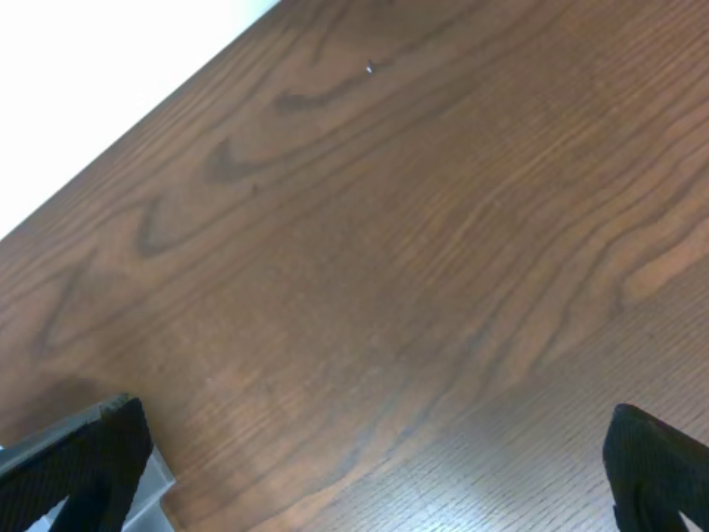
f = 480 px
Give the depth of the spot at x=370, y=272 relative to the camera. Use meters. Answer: ~0.369 m
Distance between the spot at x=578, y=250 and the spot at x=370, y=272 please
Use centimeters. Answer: ~15.2 cm
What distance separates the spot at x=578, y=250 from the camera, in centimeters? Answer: ~33.6 cm
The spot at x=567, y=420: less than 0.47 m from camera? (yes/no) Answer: yes
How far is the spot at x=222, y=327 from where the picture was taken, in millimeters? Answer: ~395 mm
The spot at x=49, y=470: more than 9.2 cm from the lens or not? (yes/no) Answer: no
